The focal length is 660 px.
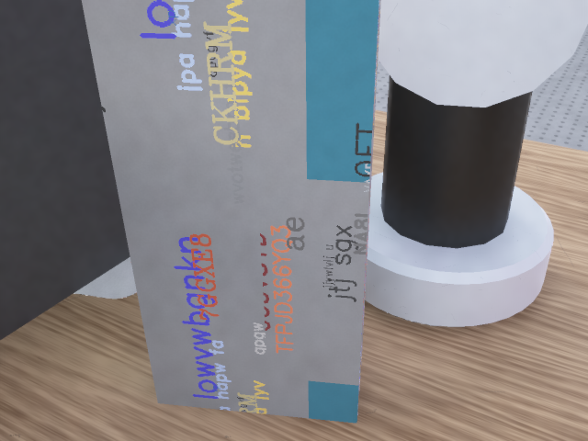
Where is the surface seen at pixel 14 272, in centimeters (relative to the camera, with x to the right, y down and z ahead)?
(-13.9, 2.6, 32.6)

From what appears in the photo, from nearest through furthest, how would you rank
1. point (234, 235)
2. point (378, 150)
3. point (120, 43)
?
point (120, 43) < point (234, 235) < point (378, 150)

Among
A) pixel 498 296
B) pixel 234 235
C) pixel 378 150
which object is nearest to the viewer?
pixel 234 235

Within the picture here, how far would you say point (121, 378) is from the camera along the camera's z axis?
310mm

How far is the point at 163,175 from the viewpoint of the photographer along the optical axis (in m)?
0.229

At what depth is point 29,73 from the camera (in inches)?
11.78

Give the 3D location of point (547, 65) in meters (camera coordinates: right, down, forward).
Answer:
(0.100, -0.061, 0.260)

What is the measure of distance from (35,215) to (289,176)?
16.4cm

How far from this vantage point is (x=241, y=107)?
21.1 cm

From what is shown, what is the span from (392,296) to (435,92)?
0.108m

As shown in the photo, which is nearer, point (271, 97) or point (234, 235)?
point (271, 97)

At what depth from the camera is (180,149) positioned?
0.222 metres

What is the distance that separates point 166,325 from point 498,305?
164 millimetres

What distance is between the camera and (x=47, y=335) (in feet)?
1.100

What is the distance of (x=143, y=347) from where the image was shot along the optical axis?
32.7 cm

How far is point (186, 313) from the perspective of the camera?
26.3 cm

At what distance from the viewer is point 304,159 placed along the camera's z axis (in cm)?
21.8

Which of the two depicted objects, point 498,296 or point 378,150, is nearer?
point 498,296

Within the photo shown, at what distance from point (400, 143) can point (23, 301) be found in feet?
0.677

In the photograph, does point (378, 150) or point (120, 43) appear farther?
point (378, 150)

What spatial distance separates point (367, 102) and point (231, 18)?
0.048 meters

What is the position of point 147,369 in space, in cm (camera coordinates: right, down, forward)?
(-7.0, 7.1, 31.4)

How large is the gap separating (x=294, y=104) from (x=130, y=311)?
0.187 metres
